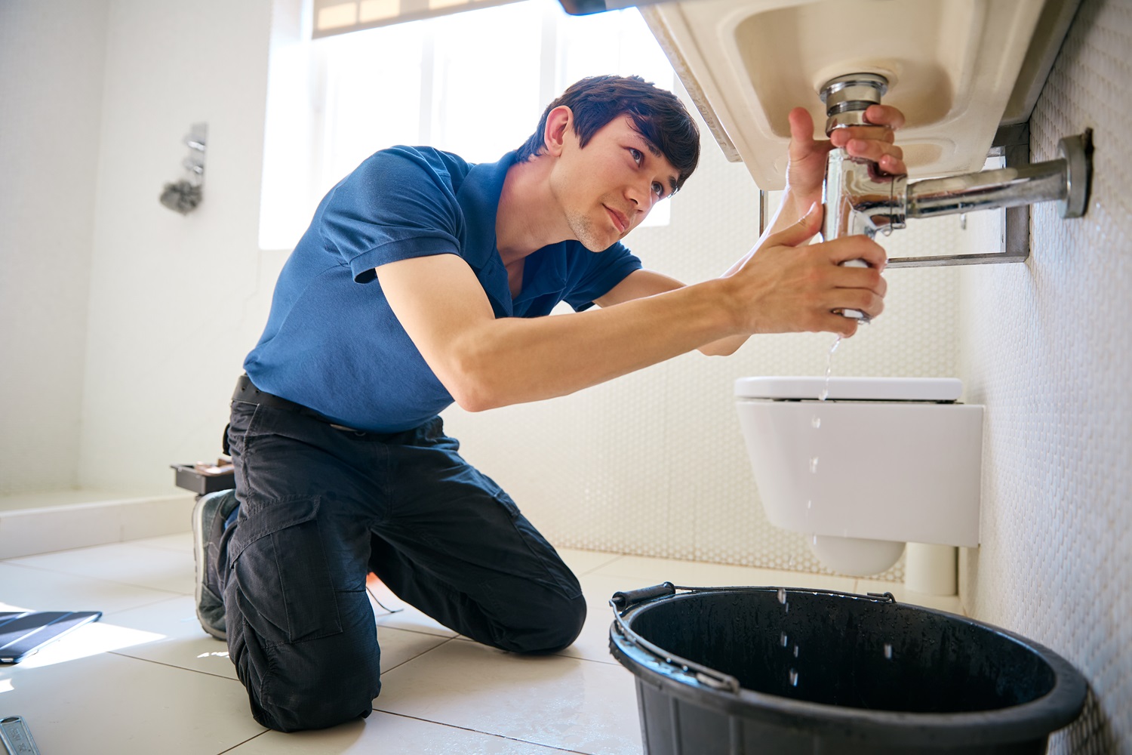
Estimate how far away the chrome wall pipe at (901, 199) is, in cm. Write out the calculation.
Opposite edges: (825, 129), (1088, 197)
True span: about 25.4 cm
Apparent span = sqrt((1088 - 825)^2 + (197 - 129)^2) = 272 px
Focal length: about 760 px
Depth = focal length * true span / apparent span = 760 * 25.4 / 272 = 71.0 cm
